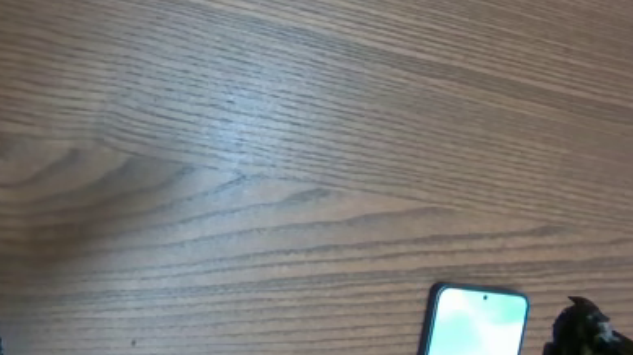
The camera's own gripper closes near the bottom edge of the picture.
**Question:** Give me the side offset to the phone near [475, 323], measured from the fingertips. Measure in m. Roughly is fine. Tell me briefly.
**Answer:** It comes to 0.14m to the right.

**Question:** How far is the phone near [475, 323] from where the picture was taken in m? Roughly is fine. Tell me briefly.
**Answer:** Approximately 0.35m.

